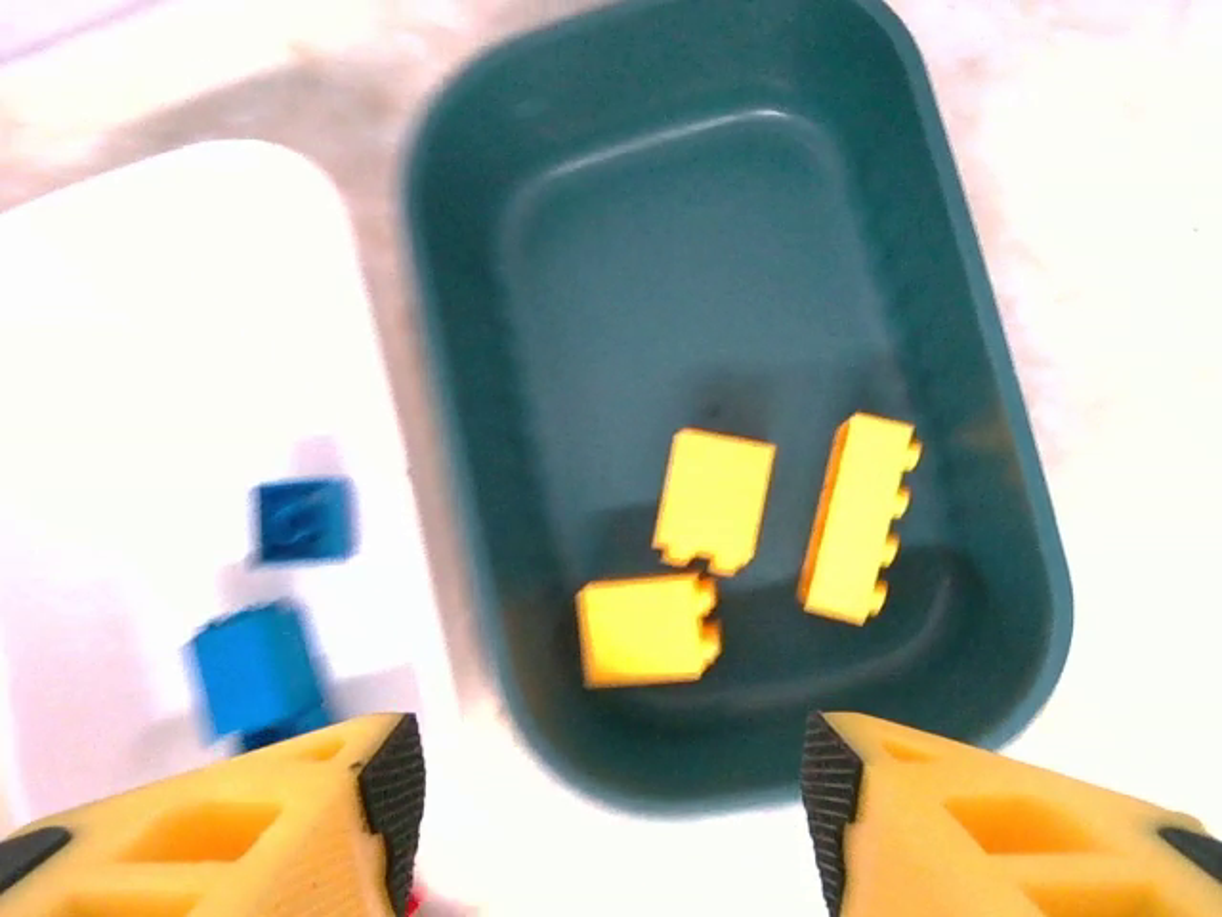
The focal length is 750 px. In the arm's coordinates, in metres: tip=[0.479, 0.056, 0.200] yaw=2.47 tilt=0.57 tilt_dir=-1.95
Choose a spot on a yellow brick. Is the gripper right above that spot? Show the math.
Yellow brick: at (711, 511)
Where the gripper would land: (701, 618)
Error right in the image ≈ 0.004 m
Error up in the image ≈ 0.035 m
Image right, in the arm's axes = (cos(yaw), sin(yaw)) = (cos(2.47), sin(2.47)) = (-0.783, 0.622)
Image up, in the arm's axes = (-sin(yaw), cos(yaw)) = (-0.622, -0.783)
Move = error right × image right + error up × image up = 0.004 × (-0.783, 0.622) + 0.035 × (-0.622, -0.783) = (-0.025, -0.025) m
New position = tip + move = (0.479, 0.056) + (-0.025, -0.025) = (0.454, 0.031) m
Distance to move = √((-0.025)² + (-0.025)²) = 0.035 m
Lined up (within 0.02 m)? 0.035 ≥ 0.02, so no
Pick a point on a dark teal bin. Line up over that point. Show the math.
Dark teal bin: at (690, 211)
Where the gripper would land: (701, 618)
Error right in the image ≈ -0.002 m
Error up in the image ≈ 0.150 m
Image right, in the arm's axes = (cos(yaw), sin(yaw)) = (cos(2.47), sin(2.47)) = (-0.783, 0.622)
Image up, in the arm's axes = (-sin(yaw), cos(yaw)) = (-0.622, -0.783)
Move = error right × image right + error up × image up = -0.002 × (-0.783, 0.622) + 0.150 × (-0.622, -0.783) = (-0.092, -0.119) m
New position = tip + move = (0.479, 0.056) + (-0.092, -0.119) = (0.387, -0.063) m
Distance to move = √((-0.092)² + (-0.119)²) = 0.150 m
Lined up before the move (within 0.02 m)? 0.150 ≥ 0.02, so no
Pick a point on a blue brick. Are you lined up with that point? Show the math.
Blue brick: at (302, 516)
Where the gripper would land: (701, 618)
Error right in the image ≈ -0.149 m
Error up in the image ≈ 0.035 m
Image right, in the arm's axes = (cos(yaw), sin(yaw)) = (cos(2.47), sin(2.47)) = (-0.783, 0.622)
Image up, in the arm's axes = (-sin(yaw), cos(yaw)) = (-0.622, -0.783)
Move = error right × image right + error up × image up = -0.149 × (-0.783, 0.622) + 0.035 × (-0.622, -0.783) = (0.095, -0.120) m
New position = tip + move = (0.479, 0.056) + (0.095, -0.120) = (0.574, -0.064) m
Distance to move = √(0.095² + (-0.120)²) = 0.153 m
Lined up (within 0.02 m)? 0.153 ≥ 0.02, so no
